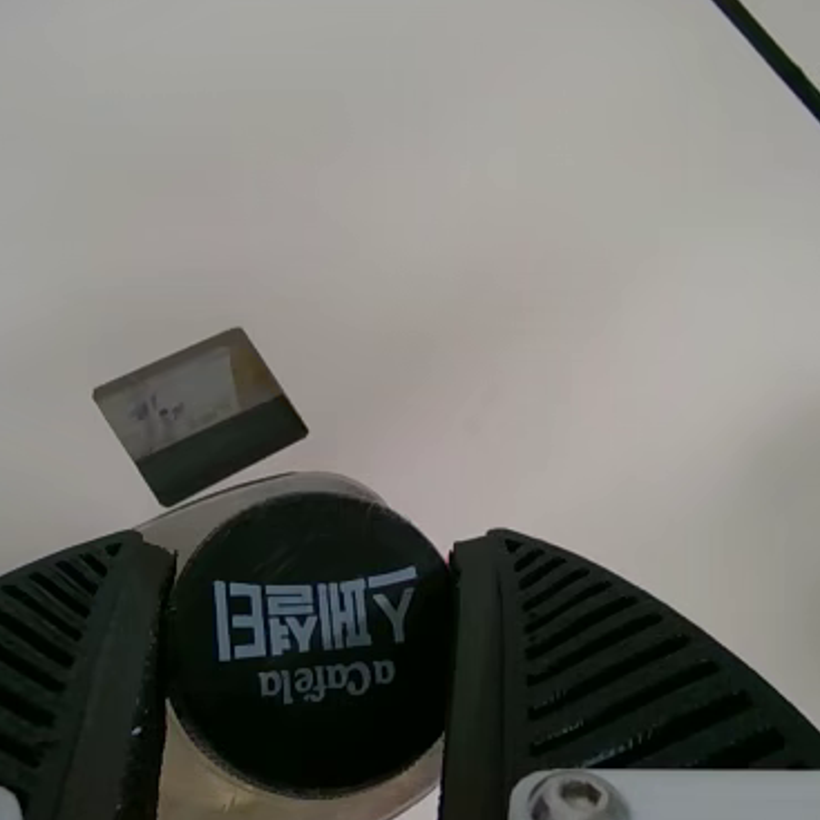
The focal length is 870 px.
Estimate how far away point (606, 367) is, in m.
0.371
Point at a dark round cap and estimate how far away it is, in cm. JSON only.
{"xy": [311, 608], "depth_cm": 11.2}
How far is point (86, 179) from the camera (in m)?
0.342
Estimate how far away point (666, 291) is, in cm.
39.7
